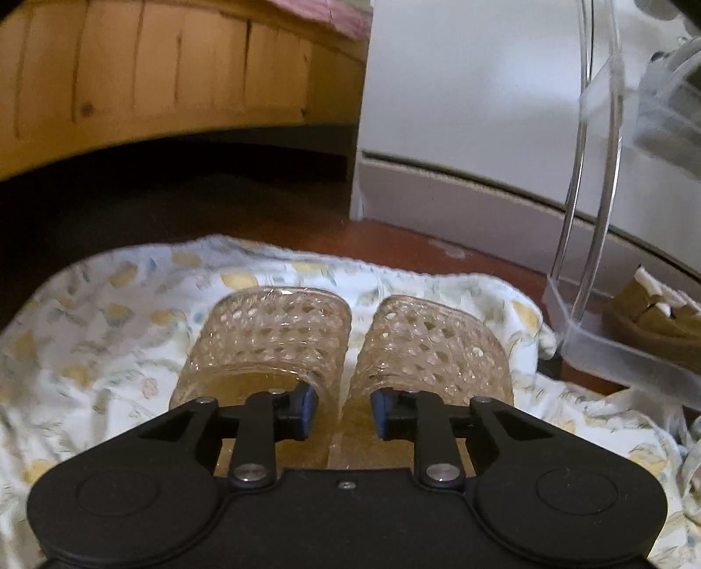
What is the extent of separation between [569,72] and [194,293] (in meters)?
0.575

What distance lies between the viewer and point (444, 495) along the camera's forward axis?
2.03 inches

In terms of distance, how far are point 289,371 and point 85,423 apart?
0.171 metres

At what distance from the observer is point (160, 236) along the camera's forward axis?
453 mm

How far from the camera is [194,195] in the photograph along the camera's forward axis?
635mm

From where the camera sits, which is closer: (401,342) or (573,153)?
(401,342)

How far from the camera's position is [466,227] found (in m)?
0.524

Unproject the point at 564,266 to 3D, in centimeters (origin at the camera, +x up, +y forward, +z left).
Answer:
(6.3, 45.2, -34.9)

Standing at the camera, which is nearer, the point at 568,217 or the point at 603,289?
the point at 568,217

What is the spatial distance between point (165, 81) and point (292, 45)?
286 millimetres

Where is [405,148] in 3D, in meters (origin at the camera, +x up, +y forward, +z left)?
(0.252, 0.484, -0.088)

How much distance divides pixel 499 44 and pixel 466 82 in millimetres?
89

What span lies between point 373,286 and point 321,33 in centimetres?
53.9

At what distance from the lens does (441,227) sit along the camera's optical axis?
0.551 m

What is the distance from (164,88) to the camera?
296 millimetres

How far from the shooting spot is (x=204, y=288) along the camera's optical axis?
317mm

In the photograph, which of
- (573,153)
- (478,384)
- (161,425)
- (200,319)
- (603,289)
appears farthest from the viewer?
(603,289)

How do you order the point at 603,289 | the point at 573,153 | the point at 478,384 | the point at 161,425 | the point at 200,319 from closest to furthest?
the point at 161,425
the point at 478,384
the point at 200,319
the point at 573,153
the point at 603,289

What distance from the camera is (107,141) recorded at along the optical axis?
10.14 inches

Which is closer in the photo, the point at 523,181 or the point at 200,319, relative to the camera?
the point at 200,319

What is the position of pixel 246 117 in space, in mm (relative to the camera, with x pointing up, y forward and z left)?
(302, 450, 167)

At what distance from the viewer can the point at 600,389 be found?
0.798ft

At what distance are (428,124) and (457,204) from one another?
0.137m
